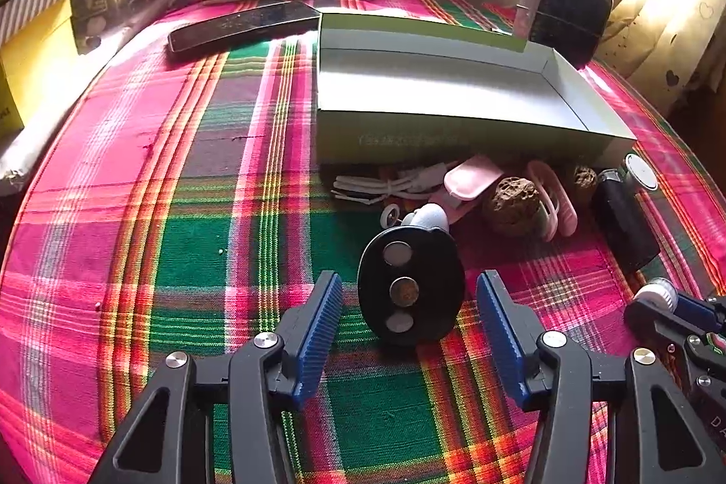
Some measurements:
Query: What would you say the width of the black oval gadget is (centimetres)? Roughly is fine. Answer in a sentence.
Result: The real-world width of the black oval gadget is close to 4 centimeters.
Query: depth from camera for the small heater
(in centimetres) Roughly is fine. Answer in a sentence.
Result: Along the camera's viewing axis, the small heater is 29 centimeters out.
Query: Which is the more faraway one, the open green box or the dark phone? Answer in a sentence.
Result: Of the open green box and the dark phone, the more distant from the viewpoint is the dark phone.
